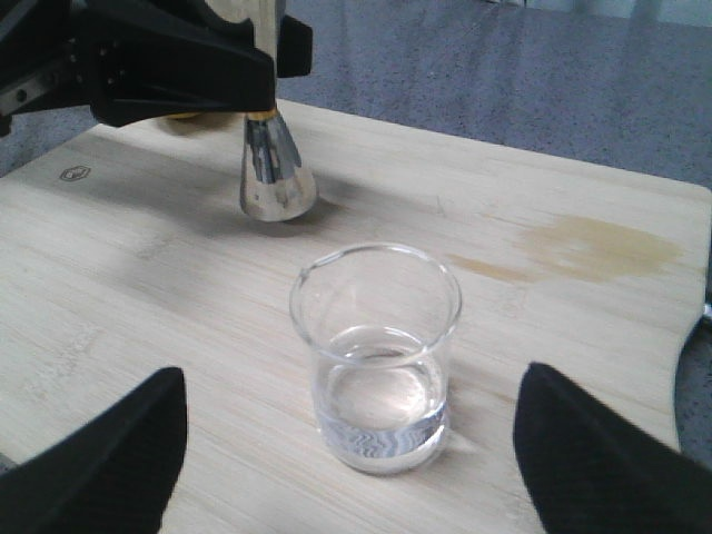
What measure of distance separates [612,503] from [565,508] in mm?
18

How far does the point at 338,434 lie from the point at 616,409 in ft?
0.320

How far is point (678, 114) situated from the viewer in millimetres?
396

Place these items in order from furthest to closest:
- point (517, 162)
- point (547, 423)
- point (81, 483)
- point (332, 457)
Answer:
point (517, 162) > point (332, 457) > point (547, 423) > point (81, 483)

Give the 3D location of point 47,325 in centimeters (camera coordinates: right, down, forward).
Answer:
(-13.5, 3.0, 23.7)

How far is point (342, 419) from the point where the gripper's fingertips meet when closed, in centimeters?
7.6

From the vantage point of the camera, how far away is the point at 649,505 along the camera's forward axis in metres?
0.070

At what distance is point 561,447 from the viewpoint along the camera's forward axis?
96 mm

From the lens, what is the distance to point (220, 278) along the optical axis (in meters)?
0.255

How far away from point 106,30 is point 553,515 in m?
0.206

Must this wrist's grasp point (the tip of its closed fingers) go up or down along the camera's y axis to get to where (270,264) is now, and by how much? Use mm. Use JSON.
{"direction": "up", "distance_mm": 27}

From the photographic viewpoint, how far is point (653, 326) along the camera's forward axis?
221mm

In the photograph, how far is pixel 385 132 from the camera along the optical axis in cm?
35.4

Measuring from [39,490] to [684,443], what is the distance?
0.683 feet

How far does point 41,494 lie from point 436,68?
1.520 ft

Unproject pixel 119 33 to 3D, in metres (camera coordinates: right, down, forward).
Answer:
(-0.087, -0.080, 0.199)

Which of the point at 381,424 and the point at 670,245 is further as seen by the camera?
the point at 670,245

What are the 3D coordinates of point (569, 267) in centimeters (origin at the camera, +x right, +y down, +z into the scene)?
(9.5, 0.6, 25.0)

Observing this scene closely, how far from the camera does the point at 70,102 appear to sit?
0.710ft

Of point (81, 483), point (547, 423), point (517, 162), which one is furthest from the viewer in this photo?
point (517, 162)

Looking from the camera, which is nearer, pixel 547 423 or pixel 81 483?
pixel 81 483

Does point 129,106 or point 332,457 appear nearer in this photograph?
point 332,457

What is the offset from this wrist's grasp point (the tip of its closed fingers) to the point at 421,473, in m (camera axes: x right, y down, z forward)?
(0.019, 0.038, 0.059)

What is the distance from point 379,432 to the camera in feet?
0.607

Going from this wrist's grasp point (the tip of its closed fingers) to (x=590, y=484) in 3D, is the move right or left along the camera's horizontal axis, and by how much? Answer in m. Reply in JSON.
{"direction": "right", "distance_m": 0.036}

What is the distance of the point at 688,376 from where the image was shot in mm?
223

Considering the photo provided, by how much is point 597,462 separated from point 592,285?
0.559 feet
